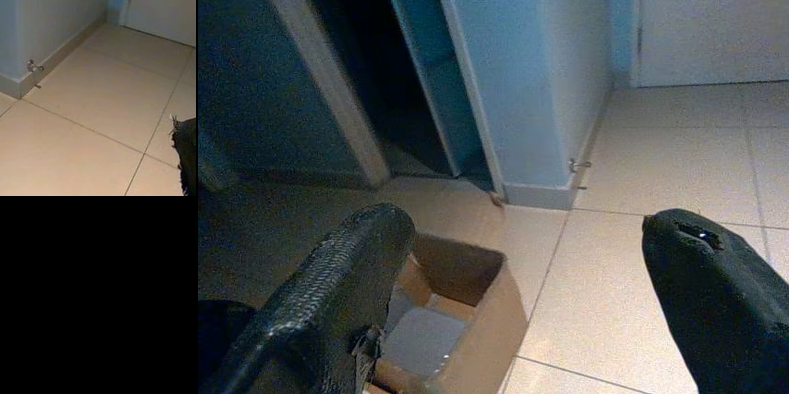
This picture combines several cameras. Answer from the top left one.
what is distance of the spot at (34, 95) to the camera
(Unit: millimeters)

1207 mm

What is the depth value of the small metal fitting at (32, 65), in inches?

46.9 in

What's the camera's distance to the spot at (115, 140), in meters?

1.087 m

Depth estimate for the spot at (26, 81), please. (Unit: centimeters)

119.3 cm

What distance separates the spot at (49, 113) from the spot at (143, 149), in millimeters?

364 mm

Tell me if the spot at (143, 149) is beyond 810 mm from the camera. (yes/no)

yes

